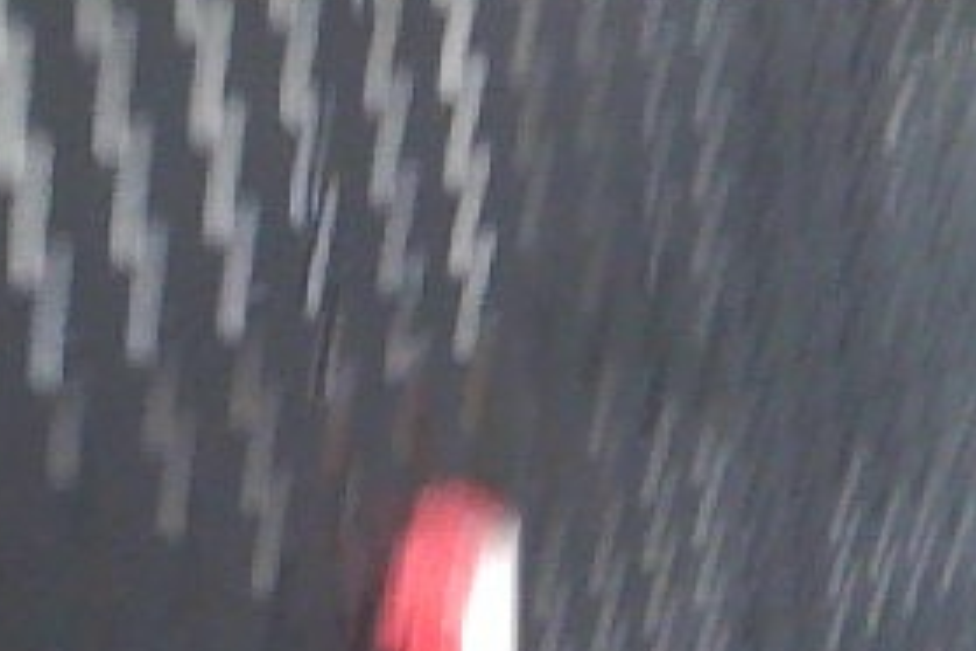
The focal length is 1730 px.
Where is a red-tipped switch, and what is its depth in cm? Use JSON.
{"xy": [453, 631], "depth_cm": 31.8}
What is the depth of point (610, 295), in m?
0.344
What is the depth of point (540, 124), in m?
0.318
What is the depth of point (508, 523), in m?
0.342
